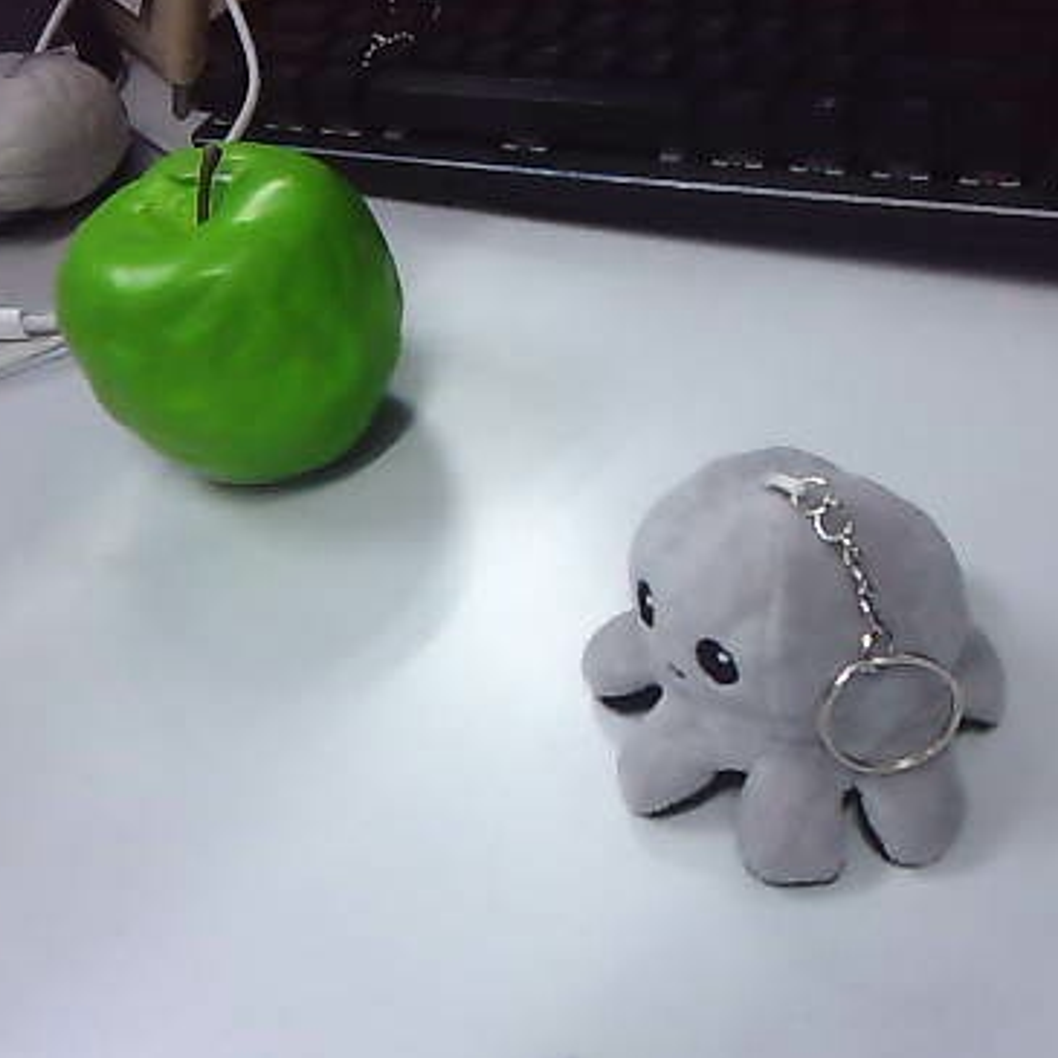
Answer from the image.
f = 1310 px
How broad is the green apple at (x=227, y=291) (cm)? 7.7
Which of these two is further from the camera: the green apple at (x=227, y=291), the octopus at (x=740, y=630)? green apple
